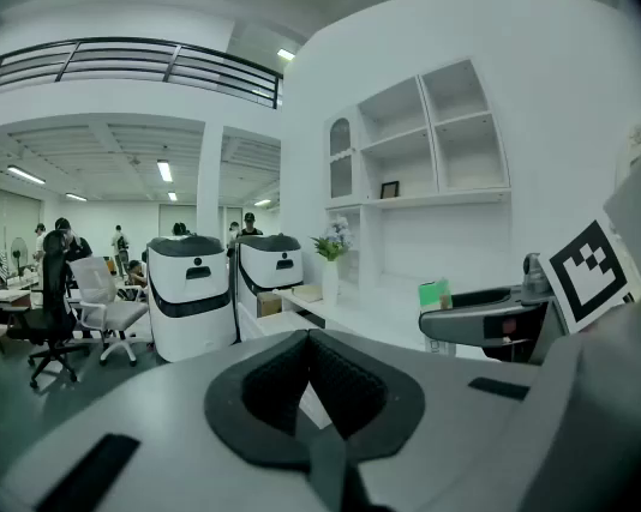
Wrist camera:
Q1. whats closer to the camera the spot at pixel [286, 160] or the spot at pixel [336, 119]
Answer in JSON.
A1. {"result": "spot at pixel [336, 119]"}

Q2. how far away is the spot at pixel [334, 270] from the spot at pixel [336, 119]
I need it in metres. Answer in JSON.
A2. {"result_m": 1.00}

Q3. So which is further, the spot at pixel [159, 137] or the spot at pixel [388, 259]? Answer in JSON.
A3. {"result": "spot at pixel [159, 137]"}

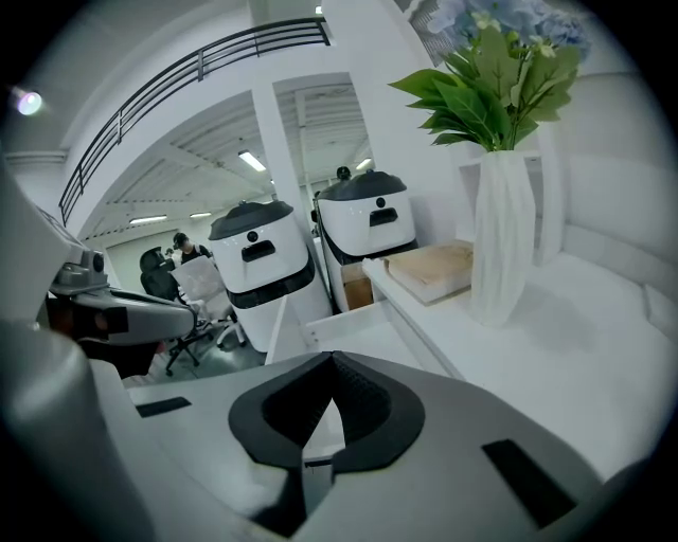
Q4. whats closer to the camera the spot at pixel [260, 147] or the spot at pixel [252, 347]
Answer in JSON.
A4. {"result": "spot at pixel [252, 347]"}

Q5. how far away is the spot at pixel [260, 147] from the spot at pixel [396, 275]
I need it in metres. Answer in JSON.
A5. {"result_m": 3.65}

Q6. So which is further, the spot at pixel [310, 285] or the spot at pixel [434, 248]? Answer in JSON.
A6. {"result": "spot at pixel [310, 285]"}

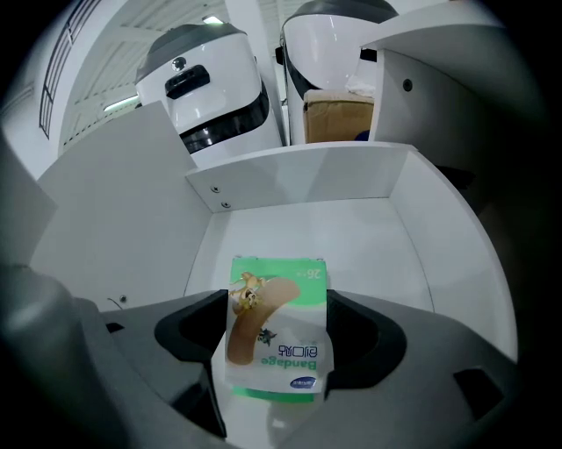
Q7. whats closer to the camera the spot at pixel [307, 146] or the spot at pixel [225, 205]
Answer in JSON.
A7. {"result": "spot at pixel [307, 146]"}

Q8. how far away is the spot at pixel [223, 294] from the spot at pixel [229, 147]
I need it in metres. Answer in JSON.
A8. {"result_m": 0.56}

Q9. So which is further, the spot at pixel [339, 218] or the spot at pixel [223, 294]? Answer in JSON.
A9. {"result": "spot at pixel [339, 218]"}

